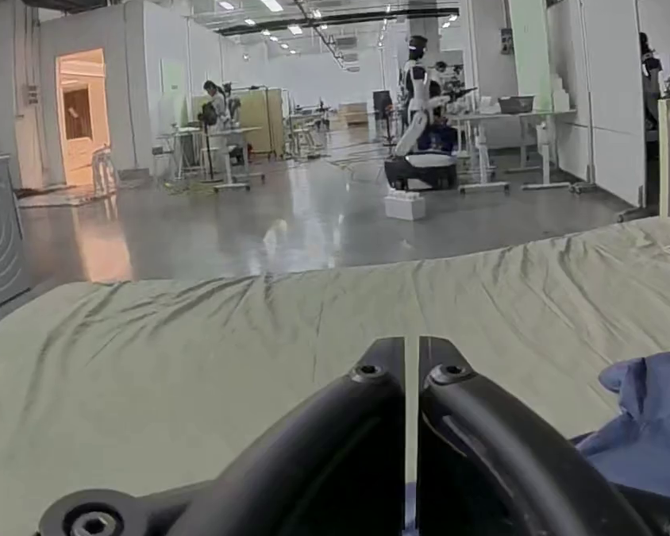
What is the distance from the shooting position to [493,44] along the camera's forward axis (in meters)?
5.269

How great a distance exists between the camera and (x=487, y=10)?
515.3cm

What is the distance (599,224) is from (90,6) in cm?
794.4

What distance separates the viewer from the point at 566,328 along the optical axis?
782mm

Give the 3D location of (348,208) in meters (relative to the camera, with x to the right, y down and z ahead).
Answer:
(0.118, -0.543, 4.140)

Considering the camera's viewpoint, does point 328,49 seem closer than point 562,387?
No

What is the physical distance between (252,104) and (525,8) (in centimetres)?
479.6

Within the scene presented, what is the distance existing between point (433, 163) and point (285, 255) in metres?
1.958

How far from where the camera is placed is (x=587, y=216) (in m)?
2.839

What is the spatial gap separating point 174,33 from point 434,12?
464.2cm

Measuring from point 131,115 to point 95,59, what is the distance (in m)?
1.258

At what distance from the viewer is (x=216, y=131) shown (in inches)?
241.65

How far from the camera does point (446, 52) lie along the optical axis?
6933 mm

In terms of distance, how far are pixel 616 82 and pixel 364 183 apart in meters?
3.056

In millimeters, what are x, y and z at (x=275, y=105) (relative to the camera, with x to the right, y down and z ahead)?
(-1055, -2656, 7185)

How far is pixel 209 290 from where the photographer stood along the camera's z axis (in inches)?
47.77

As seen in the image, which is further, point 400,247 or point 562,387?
point 400,247

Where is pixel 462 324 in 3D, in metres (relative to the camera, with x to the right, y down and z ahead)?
(0.247, 0.118, 0.880)

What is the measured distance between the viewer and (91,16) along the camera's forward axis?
20.220ft

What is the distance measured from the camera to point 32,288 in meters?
2.670

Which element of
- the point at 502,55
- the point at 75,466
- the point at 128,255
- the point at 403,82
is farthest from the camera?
the point at 502,55

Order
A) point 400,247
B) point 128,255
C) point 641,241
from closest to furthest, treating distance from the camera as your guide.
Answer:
point 641,241, point 400,247, point 128,255

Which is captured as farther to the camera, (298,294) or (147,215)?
(147,215)
